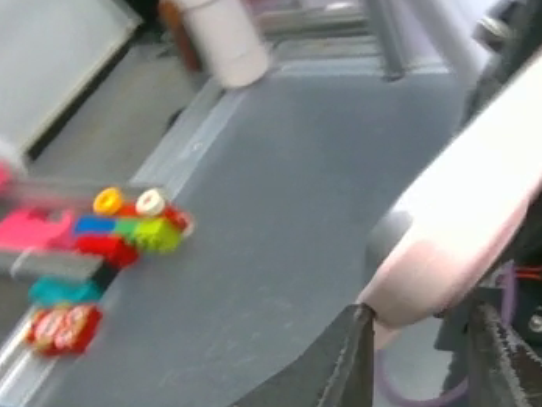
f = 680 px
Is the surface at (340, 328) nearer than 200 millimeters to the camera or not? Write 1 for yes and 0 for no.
1
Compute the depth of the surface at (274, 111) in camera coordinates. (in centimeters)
About 88.0 centimeters from the camera.
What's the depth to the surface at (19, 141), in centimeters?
The surface at (19, 141) sits about 296.1 centimeters away.
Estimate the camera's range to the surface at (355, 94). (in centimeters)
Estimated at 83.5 centimeters.
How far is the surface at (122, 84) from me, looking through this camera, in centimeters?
Somewhere near 322.1 centimeters.
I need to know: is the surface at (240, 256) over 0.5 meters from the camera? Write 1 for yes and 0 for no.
1
